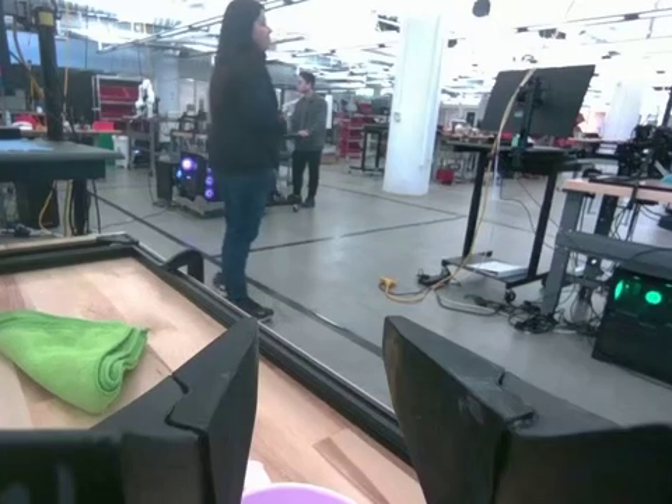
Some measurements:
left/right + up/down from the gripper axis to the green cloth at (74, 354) 0.199 m to the left; 0.180 m down.
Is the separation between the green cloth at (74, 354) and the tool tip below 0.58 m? Yes.
